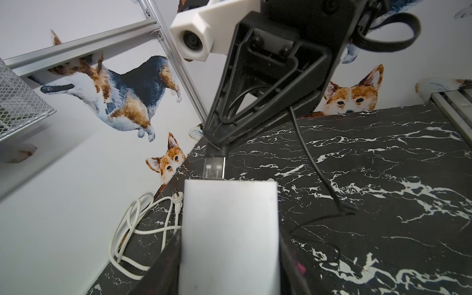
Tell me how far into the scene the white rectangular plastic charger block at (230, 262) sits, measured from the camera.
1. 0.041 metres
2. 0.069 metres
2.
